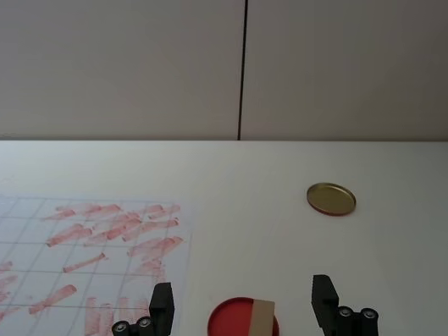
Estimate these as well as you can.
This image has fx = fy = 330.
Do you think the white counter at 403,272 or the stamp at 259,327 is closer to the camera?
The stamp
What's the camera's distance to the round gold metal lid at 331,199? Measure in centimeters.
44.8 centimeters
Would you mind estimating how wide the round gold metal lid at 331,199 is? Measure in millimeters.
68 millimeters
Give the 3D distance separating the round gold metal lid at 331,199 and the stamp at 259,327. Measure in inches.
9.7 inches
